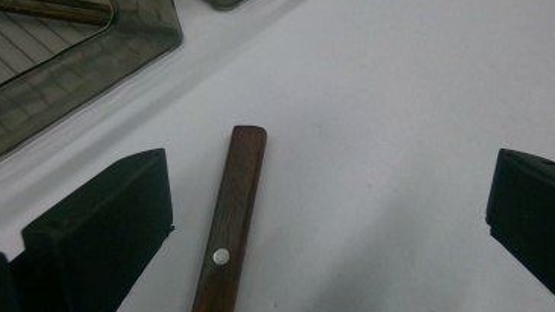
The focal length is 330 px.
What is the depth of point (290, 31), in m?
0.21
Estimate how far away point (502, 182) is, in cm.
8.1
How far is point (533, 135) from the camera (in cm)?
17.3
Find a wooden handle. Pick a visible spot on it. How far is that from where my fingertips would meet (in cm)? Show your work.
Where the fingertips would meet: pixel (326, 159), depth: about 11.4 cm
Wooden handle: pixel (217, 290), depth: about 12.1 cm
Forward = object depth - fingertip depth = 12.1 - 11.4 = 0.7 cm
Right of the fingertips: about -3.9 cm
Down from the fingertips: about 4.9 cm
Total distance = sqrt(forward^2 + right^2 + down^2) = sqrt(0.7^2 + (-3.9)^2 + 4.9^2) = 6.3 cm
